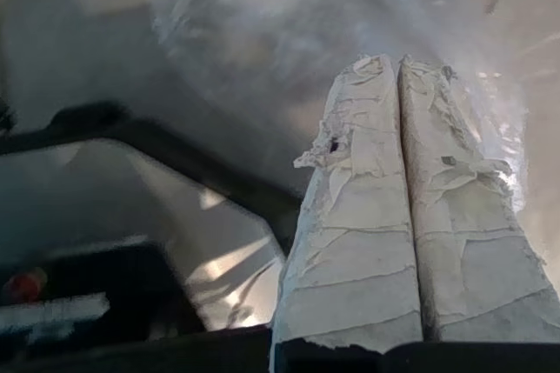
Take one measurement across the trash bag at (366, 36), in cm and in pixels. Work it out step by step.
Real size: about 44.2 cm
Edges: (154, 19), (505, 48)
Size in the image = sqrt((505 - 154)^2 + (48 - 19)^2) = 352 px
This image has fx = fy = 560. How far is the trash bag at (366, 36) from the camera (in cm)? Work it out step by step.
Depth = focal length * real size / size in the image = 560 * 44.2 / 352 = 70.3 cm
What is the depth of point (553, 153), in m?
0.734
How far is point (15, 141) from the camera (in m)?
0.494
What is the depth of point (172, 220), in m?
0.490
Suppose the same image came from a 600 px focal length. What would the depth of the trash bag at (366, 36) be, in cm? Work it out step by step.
Depth = focal length * real size / size in the image = 600 * 44.2 / 352 = 75.3 cm
